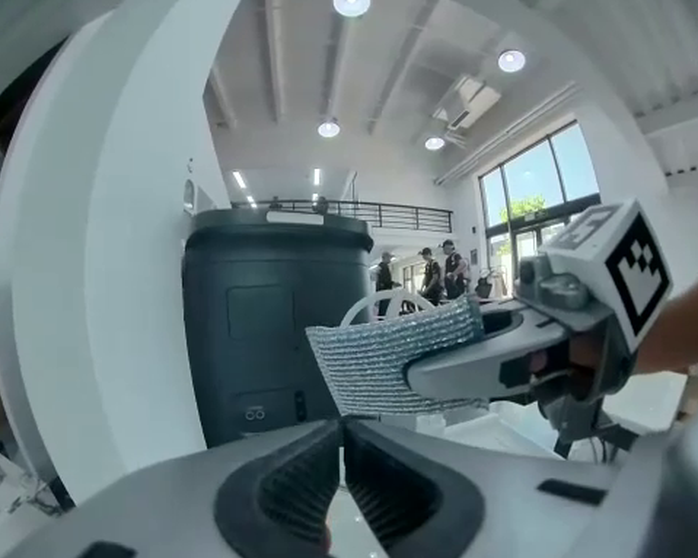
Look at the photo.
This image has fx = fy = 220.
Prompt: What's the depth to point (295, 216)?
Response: 19.4 in

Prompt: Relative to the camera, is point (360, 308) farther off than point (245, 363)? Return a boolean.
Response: false

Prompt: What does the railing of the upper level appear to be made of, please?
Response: Dark metal, it seems

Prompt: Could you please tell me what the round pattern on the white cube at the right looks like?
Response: The pattern on the white cube is not round; it is a blocky black-and-white square marker.

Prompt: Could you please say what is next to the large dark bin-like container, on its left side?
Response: A curved white wall or panel

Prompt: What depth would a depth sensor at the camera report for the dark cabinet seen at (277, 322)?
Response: 19.9 in

